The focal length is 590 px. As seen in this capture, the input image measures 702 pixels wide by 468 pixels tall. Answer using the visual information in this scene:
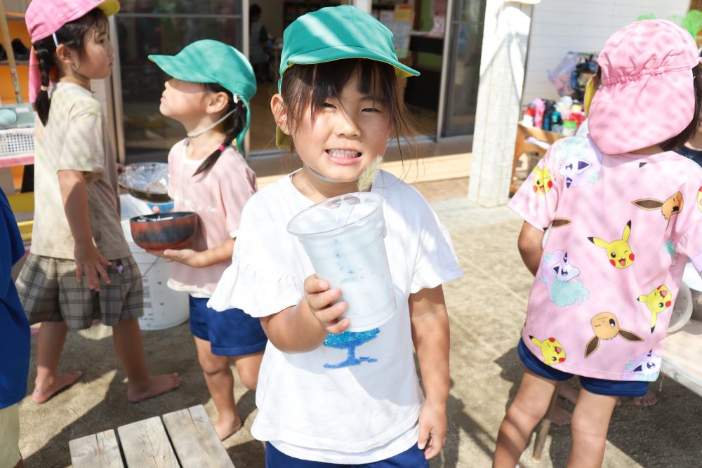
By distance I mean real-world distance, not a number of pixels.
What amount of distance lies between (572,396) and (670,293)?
124 centimetres

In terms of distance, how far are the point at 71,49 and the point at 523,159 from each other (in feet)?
22.4

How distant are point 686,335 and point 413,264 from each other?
4.86 ft

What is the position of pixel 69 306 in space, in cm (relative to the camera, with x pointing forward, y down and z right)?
(271, 33, -129)

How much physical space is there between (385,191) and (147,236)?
113 centimetres

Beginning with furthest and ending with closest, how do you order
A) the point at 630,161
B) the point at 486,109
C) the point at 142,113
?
the point at 142,113
the point at 486,109
the point at 630,161

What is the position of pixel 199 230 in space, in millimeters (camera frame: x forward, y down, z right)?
(2408, -14, -618)

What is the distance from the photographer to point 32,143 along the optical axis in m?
3.99

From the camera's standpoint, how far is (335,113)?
1324mm

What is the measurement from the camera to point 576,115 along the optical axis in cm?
585

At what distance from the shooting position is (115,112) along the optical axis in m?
6.57

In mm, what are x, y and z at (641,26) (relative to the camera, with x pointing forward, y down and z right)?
(1877, -659, 923)

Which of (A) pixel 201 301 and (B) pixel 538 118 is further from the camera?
(B) pixel 538 118

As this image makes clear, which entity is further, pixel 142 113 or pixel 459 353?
pixel 142 113

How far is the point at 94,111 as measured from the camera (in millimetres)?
2527

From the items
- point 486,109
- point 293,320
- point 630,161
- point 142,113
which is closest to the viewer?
point 293,320

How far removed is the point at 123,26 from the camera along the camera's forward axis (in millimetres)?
6379

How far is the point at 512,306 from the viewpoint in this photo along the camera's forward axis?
13.2 ft

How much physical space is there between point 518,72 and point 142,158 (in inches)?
170

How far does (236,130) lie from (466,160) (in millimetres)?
5977

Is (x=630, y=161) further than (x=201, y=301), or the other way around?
(x=201, y=301)

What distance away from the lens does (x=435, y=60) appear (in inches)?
400

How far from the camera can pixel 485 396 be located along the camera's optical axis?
3.07m
